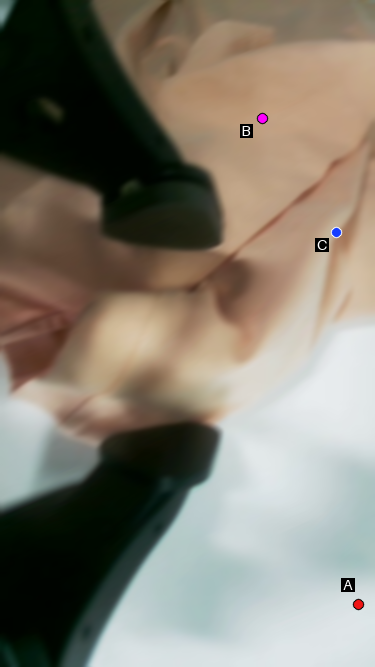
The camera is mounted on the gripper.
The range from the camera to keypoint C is 117 mm.
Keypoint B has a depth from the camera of 123 mm.
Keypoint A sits 115 mm from the camera.
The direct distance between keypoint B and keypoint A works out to 209 mm.
